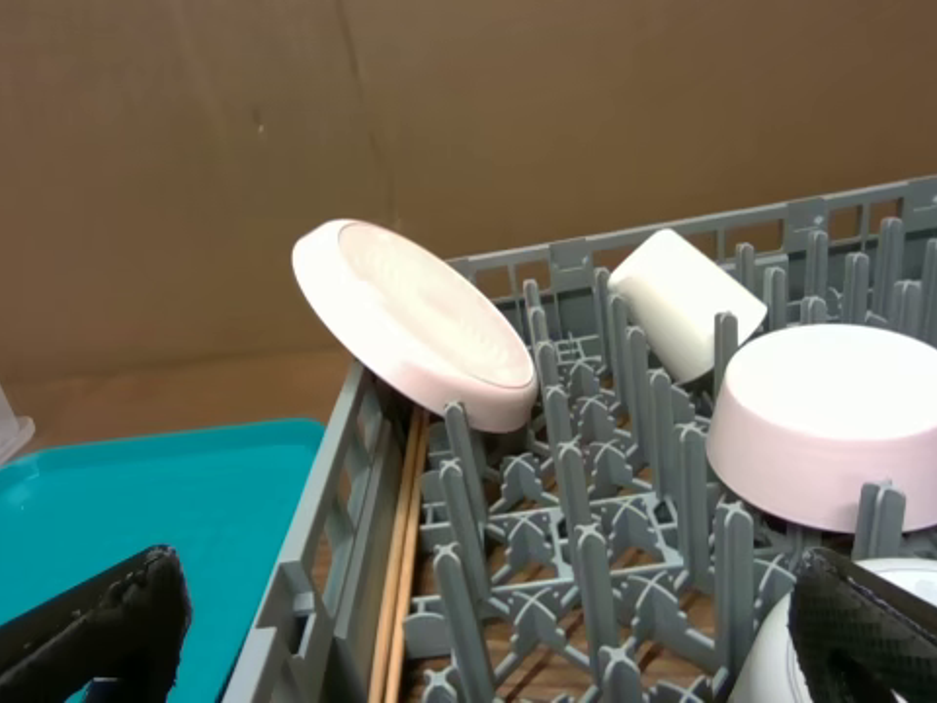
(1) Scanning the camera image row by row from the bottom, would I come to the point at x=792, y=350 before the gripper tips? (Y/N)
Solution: N
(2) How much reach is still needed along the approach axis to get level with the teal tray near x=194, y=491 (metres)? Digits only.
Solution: 0.298
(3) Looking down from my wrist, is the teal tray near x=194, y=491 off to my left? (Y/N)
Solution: Y
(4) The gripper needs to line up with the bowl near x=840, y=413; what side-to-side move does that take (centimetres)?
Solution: right 14.6
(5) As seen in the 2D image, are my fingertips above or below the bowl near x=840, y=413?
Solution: below
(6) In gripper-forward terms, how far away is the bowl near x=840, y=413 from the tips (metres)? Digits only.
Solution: 0.157
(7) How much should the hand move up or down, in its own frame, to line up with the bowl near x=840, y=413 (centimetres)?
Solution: down 6.2
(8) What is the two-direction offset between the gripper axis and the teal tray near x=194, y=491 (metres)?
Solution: left 0.213 / down 0.211
